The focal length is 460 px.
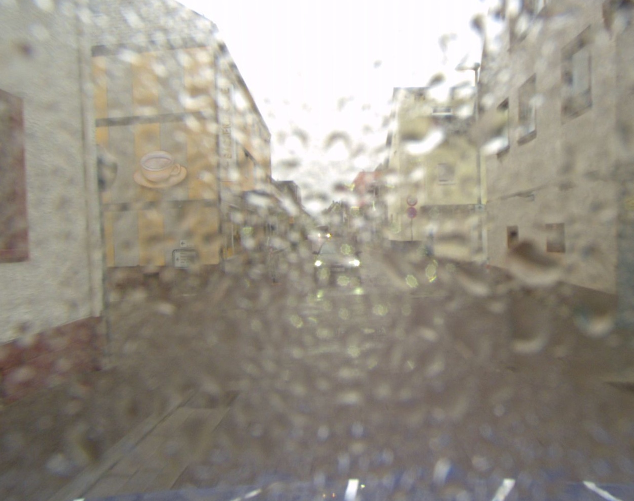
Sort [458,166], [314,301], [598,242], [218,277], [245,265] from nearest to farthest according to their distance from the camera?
[598,242] → [314,301] → [218,277] → [245,265] → [458,166]

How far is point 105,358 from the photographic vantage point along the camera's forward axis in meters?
6.29

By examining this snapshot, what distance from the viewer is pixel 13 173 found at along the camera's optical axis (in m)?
4.75

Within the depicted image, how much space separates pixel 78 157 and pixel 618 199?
740cm

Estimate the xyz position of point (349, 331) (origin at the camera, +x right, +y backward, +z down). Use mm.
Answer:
(637, -8538, 1503)

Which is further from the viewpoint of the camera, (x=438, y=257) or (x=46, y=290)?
(x=438, y=257)

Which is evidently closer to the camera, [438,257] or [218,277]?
[218,277]

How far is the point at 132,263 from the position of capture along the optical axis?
61.0 ft

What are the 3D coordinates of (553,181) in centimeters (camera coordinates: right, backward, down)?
(475, -881, -137)

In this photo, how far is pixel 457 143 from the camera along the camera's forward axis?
92.1ft

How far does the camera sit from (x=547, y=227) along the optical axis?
9200mm

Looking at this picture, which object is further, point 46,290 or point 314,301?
point 314,301

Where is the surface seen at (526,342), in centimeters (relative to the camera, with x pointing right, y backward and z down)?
(326, -688, 143)

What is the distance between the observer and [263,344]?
772 centimetres

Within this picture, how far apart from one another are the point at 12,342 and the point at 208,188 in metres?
13.6

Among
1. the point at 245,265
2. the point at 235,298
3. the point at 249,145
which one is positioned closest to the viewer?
the point at 235,298

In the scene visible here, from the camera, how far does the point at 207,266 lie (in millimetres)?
17946

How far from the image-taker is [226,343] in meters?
8.14

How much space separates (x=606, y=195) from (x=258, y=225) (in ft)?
82.9

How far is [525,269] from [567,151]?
3.30 m

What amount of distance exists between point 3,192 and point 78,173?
1.19 metres

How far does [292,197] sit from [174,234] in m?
47.6

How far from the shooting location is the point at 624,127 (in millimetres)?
6548
